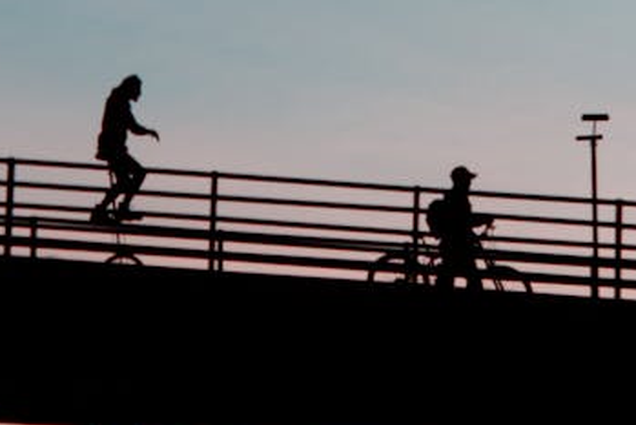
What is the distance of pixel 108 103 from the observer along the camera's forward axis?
2598 centimetres

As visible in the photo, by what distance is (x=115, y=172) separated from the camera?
25.7m

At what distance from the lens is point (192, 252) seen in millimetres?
24853

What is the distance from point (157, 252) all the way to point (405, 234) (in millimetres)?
2783

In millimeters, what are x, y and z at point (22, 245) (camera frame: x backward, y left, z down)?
(-24348, 2957, 329)

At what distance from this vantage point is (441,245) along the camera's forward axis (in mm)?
25883

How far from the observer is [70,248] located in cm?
2439

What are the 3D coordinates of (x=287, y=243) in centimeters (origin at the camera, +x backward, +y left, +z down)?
(-2497, 32, 32)

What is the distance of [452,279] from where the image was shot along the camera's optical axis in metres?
25.9

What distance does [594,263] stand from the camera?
2545 cm

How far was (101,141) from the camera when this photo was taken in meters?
25.8

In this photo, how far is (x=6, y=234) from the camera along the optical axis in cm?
2457

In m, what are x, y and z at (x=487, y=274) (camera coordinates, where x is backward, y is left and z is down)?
(-25.33, -1.77, 0.65)
